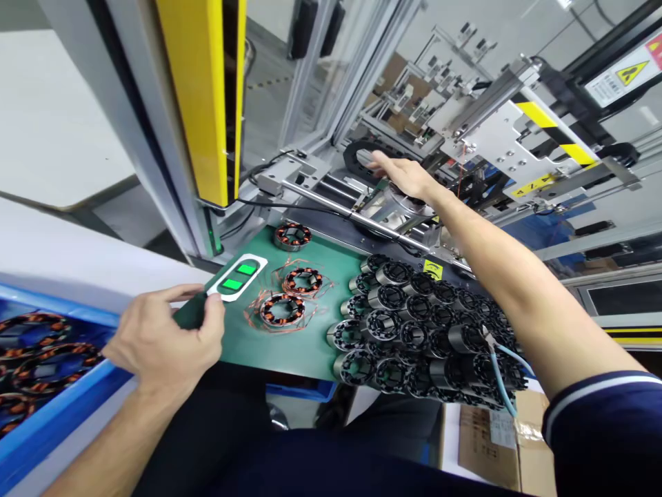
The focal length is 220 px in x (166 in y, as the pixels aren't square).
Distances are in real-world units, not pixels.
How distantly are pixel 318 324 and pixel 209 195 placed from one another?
297mm

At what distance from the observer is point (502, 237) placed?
255mm

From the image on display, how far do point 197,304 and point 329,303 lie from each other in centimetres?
18.8

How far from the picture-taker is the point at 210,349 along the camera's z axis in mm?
319

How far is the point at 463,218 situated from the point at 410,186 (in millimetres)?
115

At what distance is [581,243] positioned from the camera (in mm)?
551

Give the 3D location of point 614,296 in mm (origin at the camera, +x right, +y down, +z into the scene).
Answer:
(1944, 451, 1077)

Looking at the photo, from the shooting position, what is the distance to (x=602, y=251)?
0.49 meters

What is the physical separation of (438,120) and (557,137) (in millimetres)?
247

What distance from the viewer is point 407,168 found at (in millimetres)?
357

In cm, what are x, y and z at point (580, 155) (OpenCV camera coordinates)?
(51.4, -26.1, 34.5)

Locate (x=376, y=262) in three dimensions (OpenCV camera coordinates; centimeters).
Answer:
(9.6, 3.9, 45.2)

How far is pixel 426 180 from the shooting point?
0.34 metres

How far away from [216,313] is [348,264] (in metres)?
0.24

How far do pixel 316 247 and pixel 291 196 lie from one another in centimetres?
13.8

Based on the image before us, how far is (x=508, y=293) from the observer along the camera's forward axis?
0.24 metres

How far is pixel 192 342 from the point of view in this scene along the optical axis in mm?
306

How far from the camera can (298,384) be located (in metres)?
1.17
